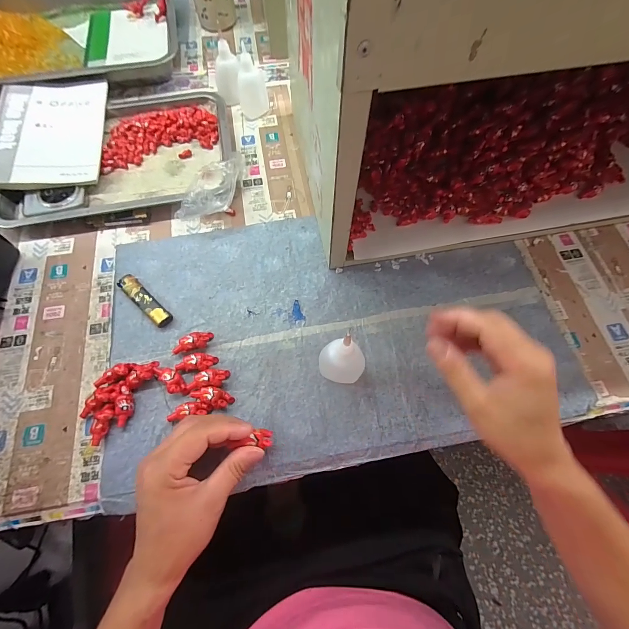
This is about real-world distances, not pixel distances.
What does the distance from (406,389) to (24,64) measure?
2.597 ft

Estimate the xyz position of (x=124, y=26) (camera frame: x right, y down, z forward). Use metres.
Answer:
(-0.336, -0.509, 0.568)

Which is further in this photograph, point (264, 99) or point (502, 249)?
point (264, 99)

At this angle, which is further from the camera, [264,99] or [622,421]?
[622,421]

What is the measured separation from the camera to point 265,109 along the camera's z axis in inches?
19.78

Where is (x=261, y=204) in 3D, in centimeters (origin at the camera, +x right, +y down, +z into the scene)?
(-7.2, -15.0, 43.7)

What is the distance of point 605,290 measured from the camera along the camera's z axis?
385mm

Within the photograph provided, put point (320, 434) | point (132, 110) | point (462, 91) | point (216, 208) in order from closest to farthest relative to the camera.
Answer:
point (320, 434), point (216, 208), point (462, 91), point (132, 110)

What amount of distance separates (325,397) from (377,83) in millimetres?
270

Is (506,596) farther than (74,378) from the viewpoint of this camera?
Yes

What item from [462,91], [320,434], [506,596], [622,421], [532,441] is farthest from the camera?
[622,421]

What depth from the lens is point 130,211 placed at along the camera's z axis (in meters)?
0.415

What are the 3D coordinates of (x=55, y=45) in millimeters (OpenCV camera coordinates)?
(-439, -455, 545)

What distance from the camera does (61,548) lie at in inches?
19.79

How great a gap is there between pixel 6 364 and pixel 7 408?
1.98 inches

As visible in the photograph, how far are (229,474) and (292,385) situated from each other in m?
0.105

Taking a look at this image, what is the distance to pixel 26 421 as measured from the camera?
1.076 feet

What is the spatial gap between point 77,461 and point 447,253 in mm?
467

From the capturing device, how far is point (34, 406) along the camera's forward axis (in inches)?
13.11

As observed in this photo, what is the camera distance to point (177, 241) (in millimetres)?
412

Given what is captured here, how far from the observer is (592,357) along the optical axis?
0.354 m

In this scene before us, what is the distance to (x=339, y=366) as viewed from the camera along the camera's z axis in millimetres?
294

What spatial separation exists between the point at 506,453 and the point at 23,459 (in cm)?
43.6
